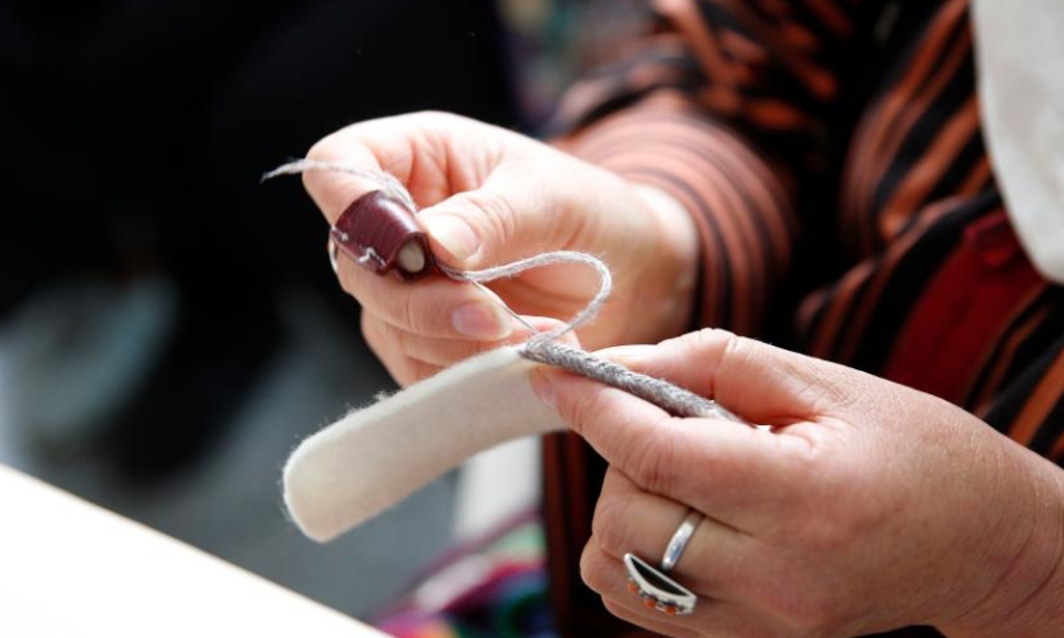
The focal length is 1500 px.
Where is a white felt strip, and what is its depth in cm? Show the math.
Position in the image: (411, 440)
Edges: (286, 504), (533, 366)
Size in the image = √((533 − 286)² + (504 − 366)²) = 283 px
True size ≈ 7.5 cm
Depth = focal length × true size / size in the image = 1500 × 7.5 / 283 = 39.8 cm
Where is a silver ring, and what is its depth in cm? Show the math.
Position in the image: (657, 588)
Edges: (624, 564), (692, 612)
Size in the image = √((692 − 624)² + (612 − 564)²) = 83 px
True size ≈ 1.9 cm
Depth = focal length × true size / size in the image = 1500 × 1.9 / 83 = 34.3 cm
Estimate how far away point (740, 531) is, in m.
0.338
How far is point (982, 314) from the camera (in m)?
0.454
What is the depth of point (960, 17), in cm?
49.5
